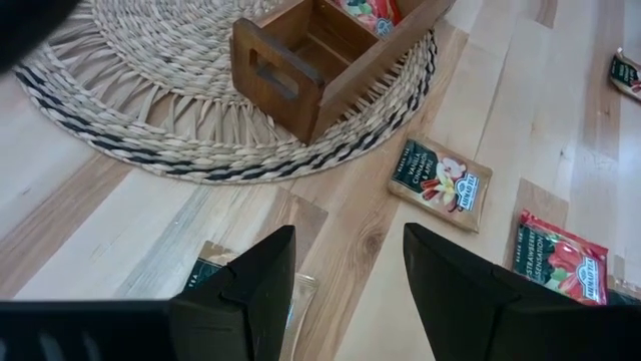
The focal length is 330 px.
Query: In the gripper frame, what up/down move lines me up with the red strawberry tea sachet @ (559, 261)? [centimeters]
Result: Down 8.3cm
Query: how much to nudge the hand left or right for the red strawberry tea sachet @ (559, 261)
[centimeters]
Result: Right 16.9cm
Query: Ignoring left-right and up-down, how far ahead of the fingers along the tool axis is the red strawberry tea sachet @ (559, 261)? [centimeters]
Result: Roughly 11.3cm
